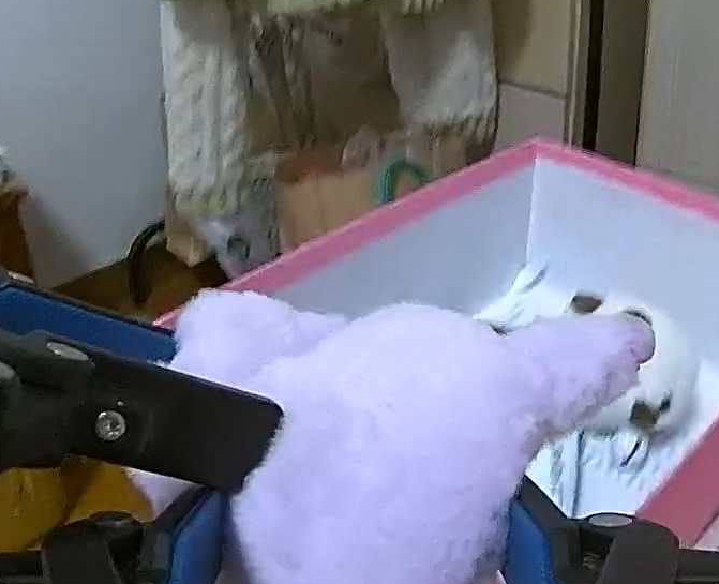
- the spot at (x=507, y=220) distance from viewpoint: 0.50 m.
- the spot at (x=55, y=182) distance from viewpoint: 1.57 m.
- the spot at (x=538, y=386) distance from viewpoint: 0.14 m.
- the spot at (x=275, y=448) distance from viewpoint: 0.13 m.
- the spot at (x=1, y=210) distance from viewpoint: 1.14 m.
